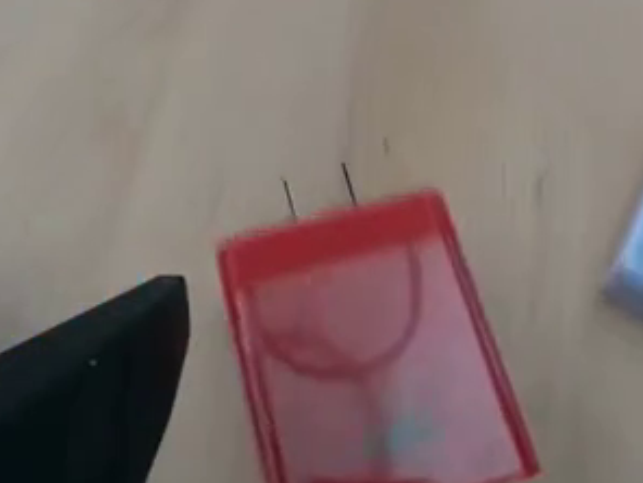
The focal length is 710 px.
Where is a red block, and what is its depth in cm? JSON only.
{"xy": [392, 438], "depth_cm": 11.6}
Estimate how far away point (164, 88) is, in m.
0.180
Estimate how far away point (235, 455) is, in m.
0.139
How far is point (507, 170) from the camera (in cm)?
17.1
